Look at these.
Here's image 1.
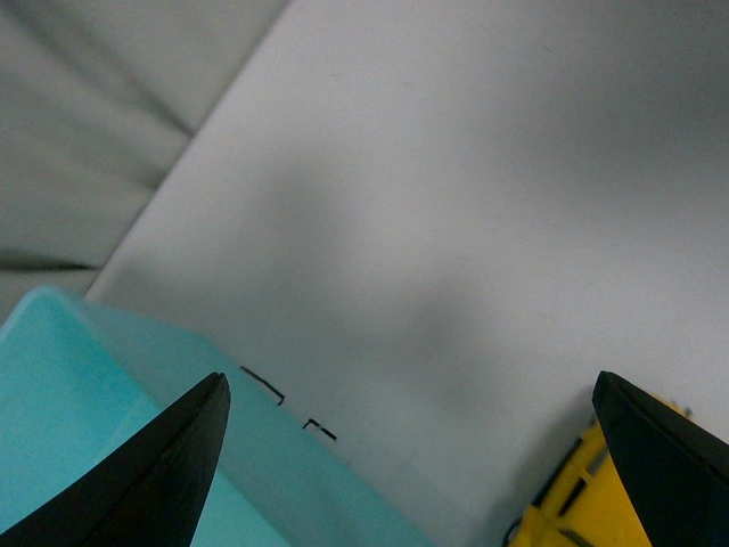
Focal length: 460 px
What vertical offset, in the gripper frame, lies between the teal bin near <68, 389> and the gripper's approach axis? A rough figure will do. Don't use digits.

Down: ninety-two millimetres.

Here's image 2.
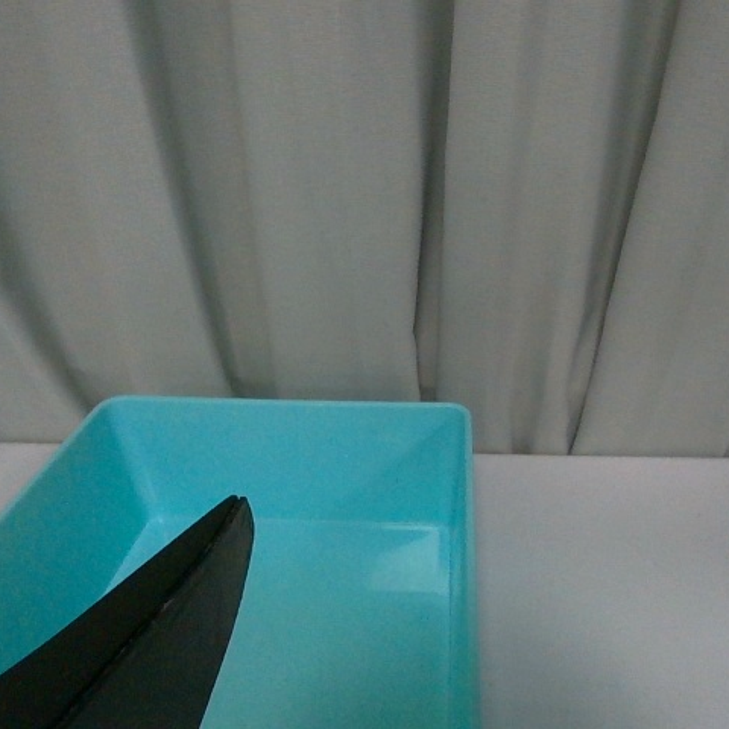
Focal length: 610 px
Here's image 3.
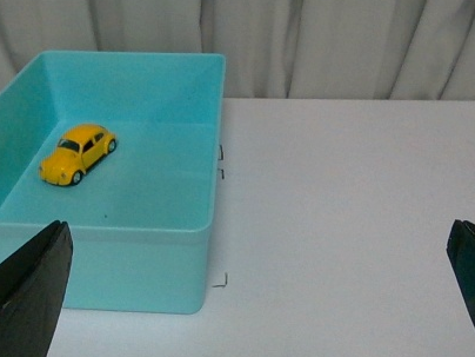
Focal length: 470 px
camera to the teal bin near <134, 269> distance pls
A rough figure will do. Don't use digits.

Three hundred thirty-five millimetres.

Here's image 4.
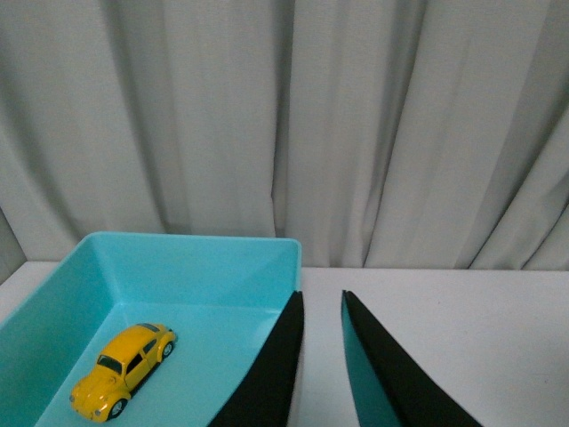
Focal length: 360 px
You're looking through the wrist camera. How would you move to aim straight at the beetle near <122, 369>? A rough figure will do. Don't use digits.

Left: one hundred fifty-three millimetres and down: two hundred three millimetres.

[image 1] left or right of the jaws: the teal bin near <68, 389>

Left.

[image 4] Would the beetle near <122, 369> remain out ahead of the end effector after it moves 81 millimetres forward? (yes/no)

Yes.

